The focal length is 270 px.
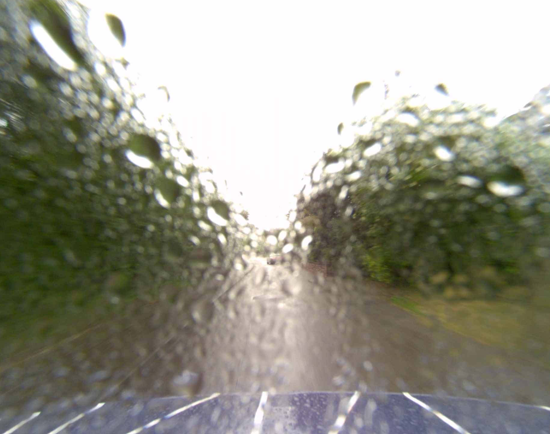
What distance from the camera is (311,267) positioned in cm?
2163

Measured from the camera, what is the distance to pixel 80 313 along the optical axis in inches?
205

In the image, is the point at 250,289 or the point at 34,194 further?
the point at 250,289

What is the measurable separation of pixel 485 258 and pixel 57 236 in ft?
31.3

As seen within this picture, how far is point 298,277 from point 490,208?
12.3m

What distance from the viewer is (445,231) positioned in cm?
737

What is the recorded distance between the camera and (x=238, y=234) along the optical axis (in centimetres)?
2082

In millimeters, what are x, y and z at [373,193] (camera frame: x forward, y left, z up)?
(7541, -2611, 592)

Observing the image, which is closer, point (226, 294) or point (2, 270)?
point (2, 270)

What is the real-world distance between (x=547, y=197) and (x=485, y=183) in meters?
1.70

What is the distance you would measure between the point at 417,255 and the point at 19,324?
9153 millimetres

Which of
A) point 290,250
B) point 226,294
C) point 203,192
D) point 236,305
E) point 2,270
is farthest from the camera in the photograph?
point 290,250

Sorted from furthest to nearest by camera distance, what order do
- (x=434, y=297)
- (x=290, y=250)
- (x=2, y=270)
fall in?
(x=290, y=250), (x=434, y=297), (x=2, y=270)

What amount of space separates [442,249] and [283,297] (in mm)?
5411

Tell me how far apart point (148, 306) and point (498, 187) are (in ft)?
30.9

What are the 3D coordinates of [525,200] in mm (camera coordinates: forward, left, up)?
(6783, -5892, 346)

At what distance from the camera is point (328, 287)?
12237 mm

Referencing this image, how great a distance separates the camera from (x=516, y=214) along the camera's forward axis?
21.9 feet

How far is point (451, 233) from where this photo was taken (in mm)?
7408

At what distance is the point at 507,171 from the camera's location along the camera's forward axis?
6.29 m

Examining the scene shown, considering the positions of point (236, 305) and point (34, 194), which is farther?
point (236, 305)

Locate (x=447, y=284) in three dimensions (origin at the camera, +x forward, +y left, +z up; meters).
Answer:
(7.45, -4.71, -1.86)

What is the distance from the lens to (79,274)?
17.3 feet
